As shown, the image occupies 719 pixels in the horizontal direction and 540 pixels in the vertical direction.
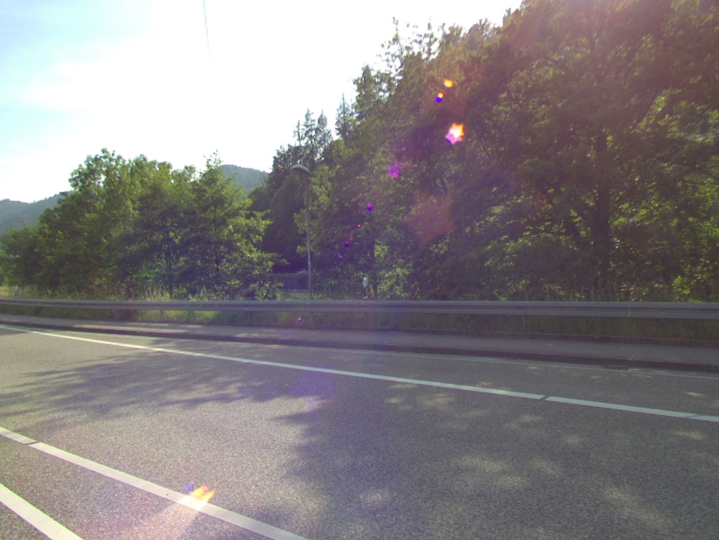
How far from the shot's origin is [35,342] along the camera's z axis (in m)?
14.4

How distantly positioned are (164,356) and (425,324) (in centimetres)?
630

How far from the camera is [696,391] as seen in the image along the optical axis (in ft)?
24.7

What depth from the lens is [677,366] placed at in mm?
9180

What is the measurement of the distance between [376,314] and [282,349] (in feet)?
9.69

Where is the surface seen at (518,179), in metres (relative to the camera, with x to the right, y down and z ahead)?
(4.12, -2.30, 14.17)

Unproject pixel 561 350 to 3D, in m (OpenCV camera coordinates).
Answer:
(3.95, 1.53, 10.70)

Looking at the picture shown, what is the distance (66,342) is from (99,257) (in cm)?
1415

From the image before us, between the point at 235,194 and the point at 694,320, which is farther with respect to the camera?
the point at 235,194

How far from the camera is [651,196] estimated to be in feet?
51.5

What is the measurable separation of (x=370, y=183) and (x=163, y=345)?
12.2 metres

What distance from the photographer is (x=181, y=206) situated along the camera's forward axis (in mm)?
25725

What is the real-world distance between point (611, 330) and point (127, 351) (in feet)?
35.7

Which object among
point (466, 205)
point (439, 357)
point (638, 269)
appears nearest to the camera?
point (439, 357)

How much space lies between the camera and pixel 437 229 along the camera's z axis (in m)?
15.3

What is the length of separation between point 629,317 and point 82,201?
3380cm

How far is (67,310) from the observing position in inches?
825

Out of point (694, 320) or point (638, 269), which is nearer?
point (694, 320)

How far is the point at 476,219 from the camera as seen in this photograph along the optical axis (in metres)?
14.8

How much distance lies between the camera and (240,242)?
2490 centimetres

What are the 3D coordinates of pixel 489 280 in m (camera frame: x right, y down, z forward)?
(3.27, 0.26, 13.67)

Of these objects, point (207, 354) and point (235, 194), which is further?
point (235, 194)

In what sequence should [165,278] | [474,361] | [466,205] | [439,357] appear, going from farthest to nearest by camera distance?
[165,278]
[466,205]
[439,357]
[474,361]
